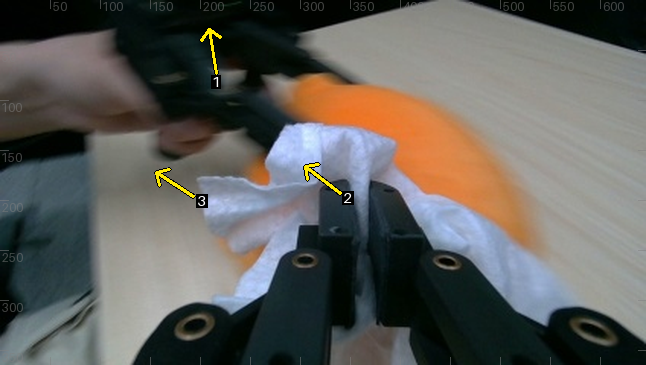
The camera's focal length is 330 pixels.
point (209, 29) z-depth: 178 mm
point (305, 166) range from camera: 105 mm
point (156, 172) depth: 284 mm
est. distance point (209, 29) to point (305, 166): 120 mm
